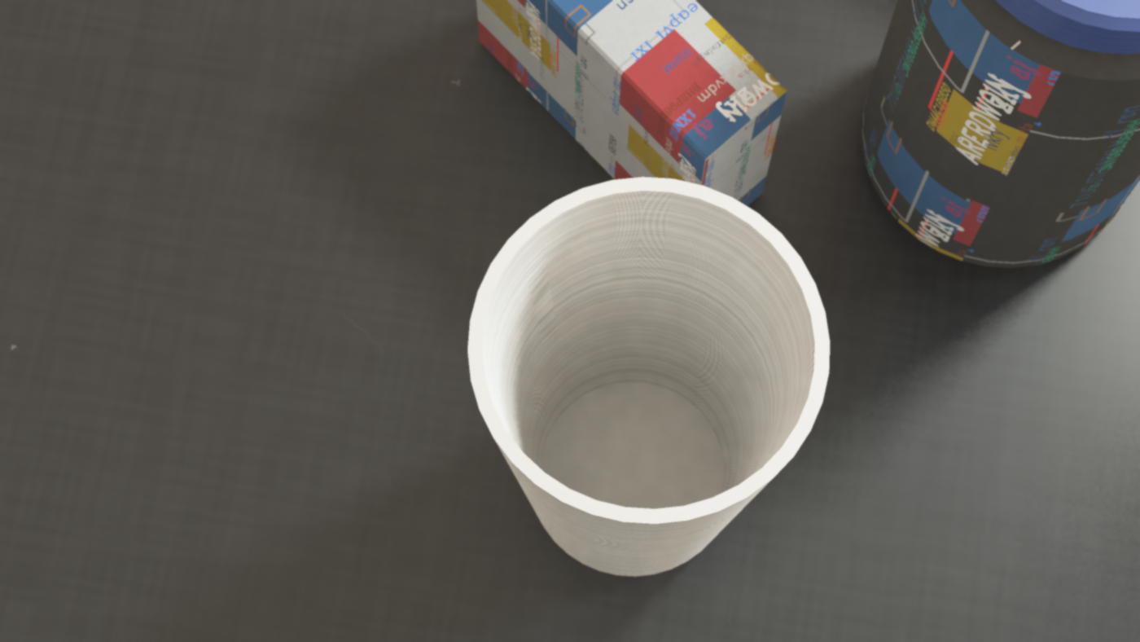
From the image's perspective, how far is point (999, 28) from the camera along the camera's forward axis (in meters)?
0.475

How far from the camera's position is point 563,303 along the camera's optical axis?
520mm

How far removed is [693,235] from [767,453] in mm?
52

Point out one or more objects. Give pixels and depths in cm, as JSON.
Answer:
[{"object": "cup", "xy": [646, 367], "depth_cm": 57.1}]

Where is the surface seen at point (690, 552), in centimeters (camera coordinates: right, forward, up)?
(2.9, 54.5, -5.6)

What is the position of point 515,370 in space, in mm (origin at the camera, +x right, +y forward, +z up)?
(-13, 516, -11)

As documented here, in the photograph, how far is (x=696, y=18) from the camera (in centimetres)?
54.0

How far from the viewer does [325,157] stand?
604mm

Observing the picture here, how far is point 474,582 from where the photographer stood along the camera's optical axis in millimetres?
570

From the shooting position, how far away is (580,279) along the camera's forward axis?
514mm

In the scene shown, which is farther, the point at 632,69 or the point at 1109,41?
the point at 632,69

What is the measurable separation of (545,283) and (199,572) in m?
0.132

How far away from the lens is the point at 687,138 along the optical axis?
53.1 cm

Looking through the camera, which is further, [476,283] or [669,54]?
[476,283]

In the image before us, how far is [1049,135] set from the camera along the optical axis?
50.5 centimetres

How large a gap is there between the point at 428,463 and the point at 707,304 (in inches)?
3.80

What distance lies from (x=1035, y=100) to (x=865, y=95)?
123mm
